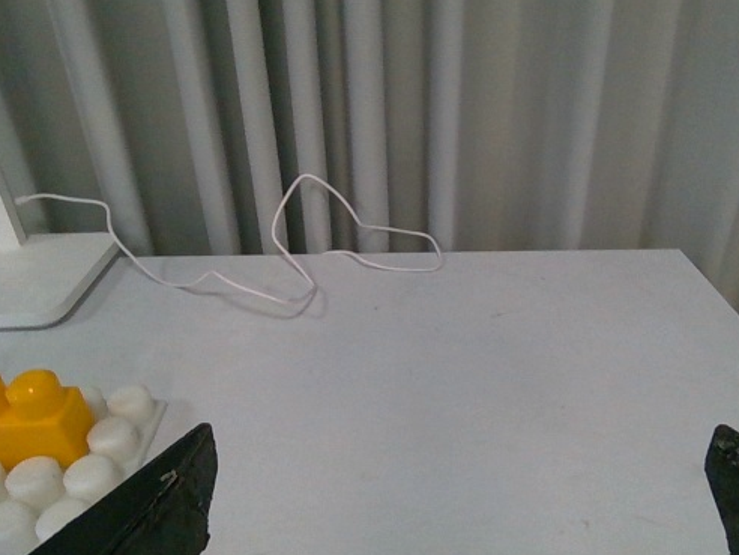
To line up with the yellow block, the gripper must shift left.
Moving straight along its axis, the tool tip reaches the level of the yellow block after 0.173 m.
